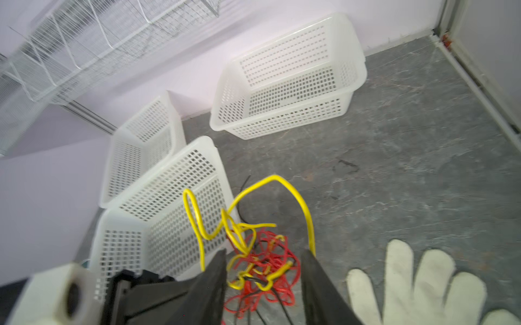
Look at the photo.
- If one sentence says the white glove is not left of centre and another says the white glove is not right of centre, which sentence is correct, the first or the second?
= the first
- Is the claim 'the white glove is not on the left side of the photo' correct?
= yes
